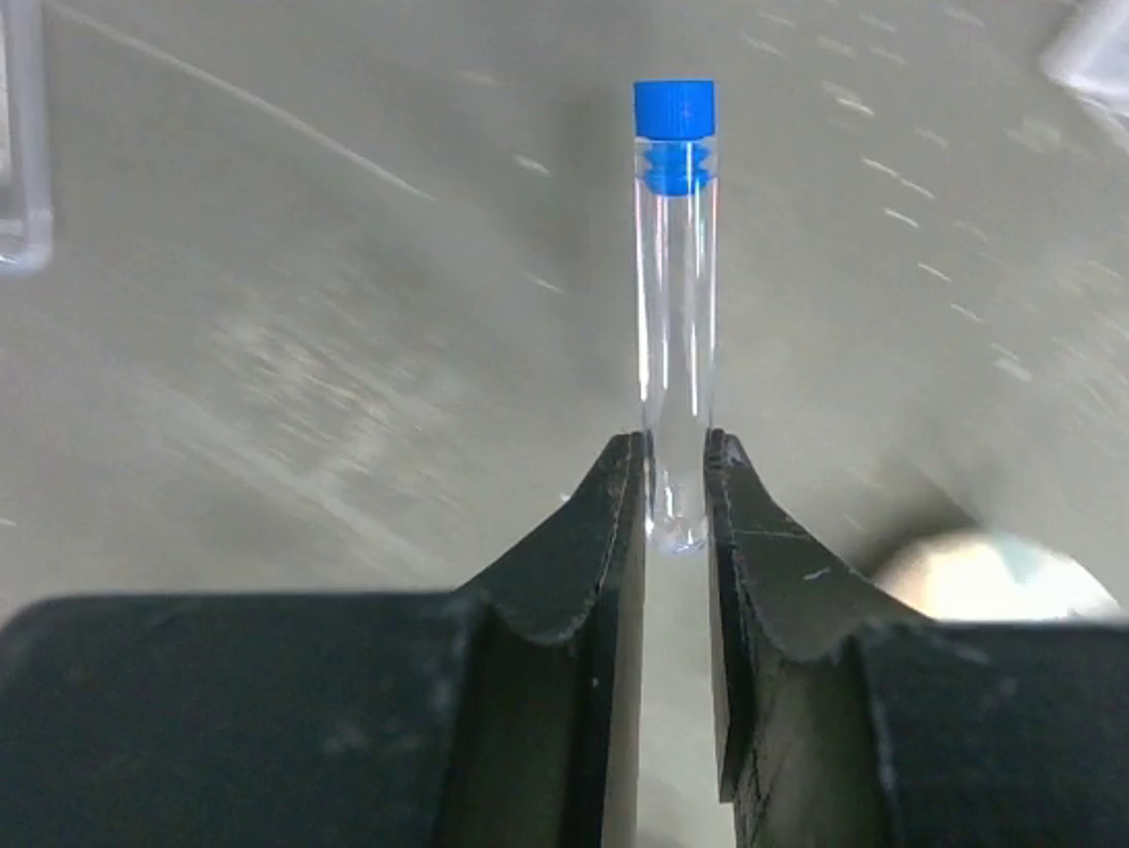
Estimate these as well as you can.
How wide is the blue-capped tube near x=673, y=108 from the gripper's point of view? No need to be exact.
The physical width of the blue-capped tube near x=673, y=108 comes out to 13 millimetres.
How far does the camera sit from the blue-capped tube near x=673, y=108? No need to be exact.
The estimated depth of the blue-capped tube near x=673, y=108 from the camera is 120 millimetres.
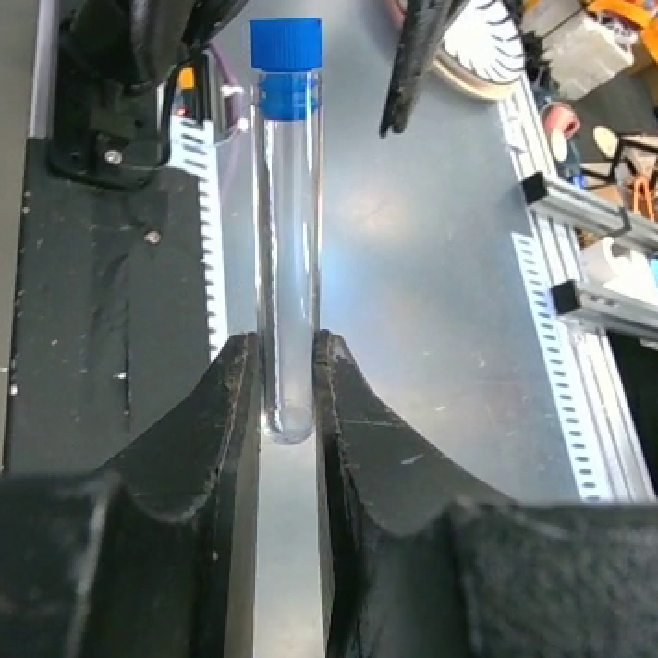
How far does the camera sit from the blue-capped tube near x=287, y=45? No need to be exact.
The estimated depth of the blue-capped tube near x=287, y=45 from the camera is 119 millimetres.
